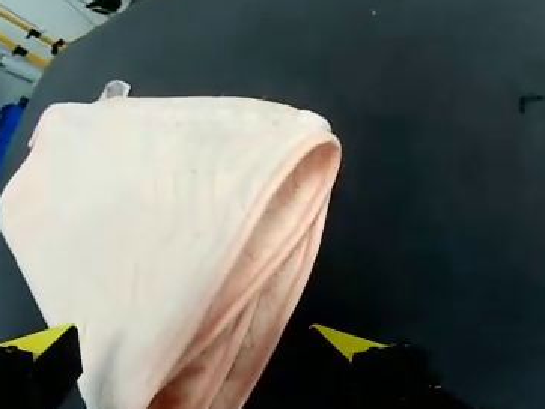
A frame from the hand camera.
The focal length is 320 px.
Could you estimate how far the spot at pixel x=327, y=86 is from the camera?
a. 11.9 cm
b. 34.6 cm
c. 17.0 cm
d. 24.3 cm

c. 17.0 cm

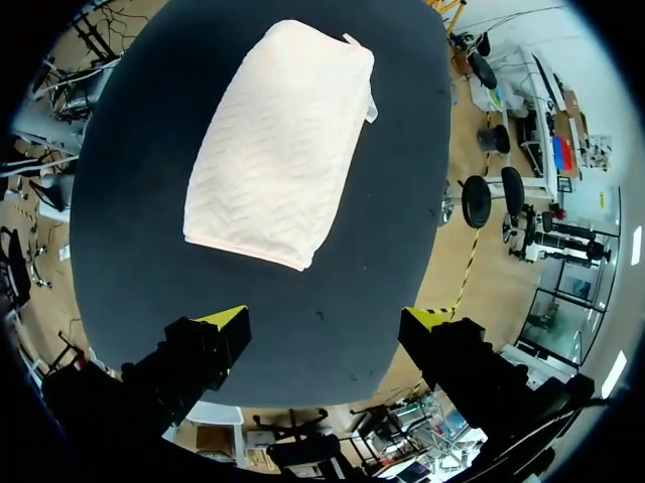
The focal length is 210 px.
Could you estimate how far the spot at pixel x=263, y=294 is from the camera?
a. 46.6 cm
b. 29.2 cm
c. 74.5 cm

b. 29.2 cm

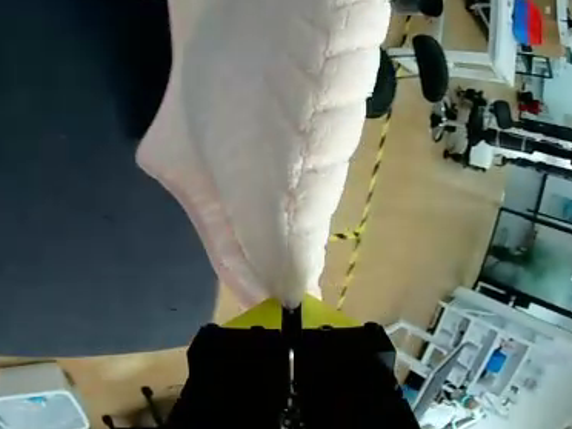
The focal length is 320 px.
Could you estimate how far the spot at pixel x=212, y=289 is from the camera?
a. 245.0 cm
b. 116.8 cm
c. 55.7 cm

c. 55.7 cm

